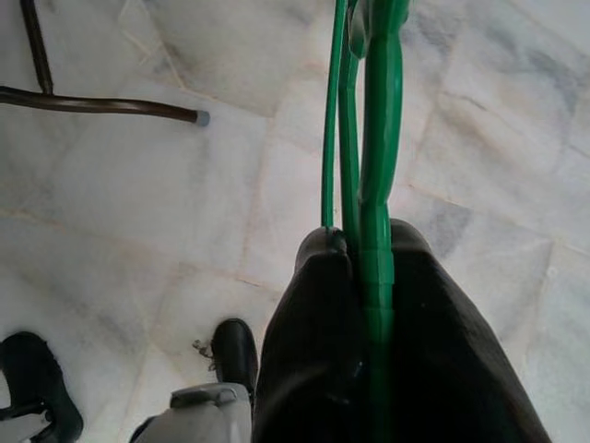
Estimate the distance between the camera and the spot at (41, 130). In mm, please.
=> The camera is 610mm from the spot at (41, 130).
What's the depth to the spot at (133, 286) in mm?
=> About 615mm.
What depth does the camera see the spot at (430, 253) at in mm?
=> Looks like 71mm.
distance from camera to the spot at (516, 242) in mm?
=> About 726mm.
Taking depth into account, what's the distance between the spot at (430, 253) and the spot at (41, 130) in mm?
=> Looks like 717mm.
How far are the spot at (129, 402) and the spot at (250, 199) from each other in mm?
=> Somewhere around 385mm.
